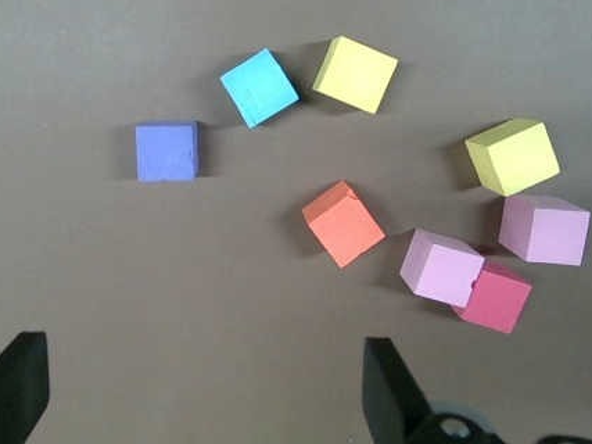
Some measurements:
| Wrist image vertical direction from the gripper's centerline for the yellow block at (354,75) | Up. |
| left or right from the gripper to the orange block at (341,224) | Right. |
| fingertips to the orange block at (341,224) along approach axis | 0.404 m. |
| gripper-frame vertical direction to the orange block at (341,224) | Down. |
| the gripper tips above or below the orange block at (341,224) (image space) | Below. |
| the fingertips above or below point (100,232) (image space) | Below. |
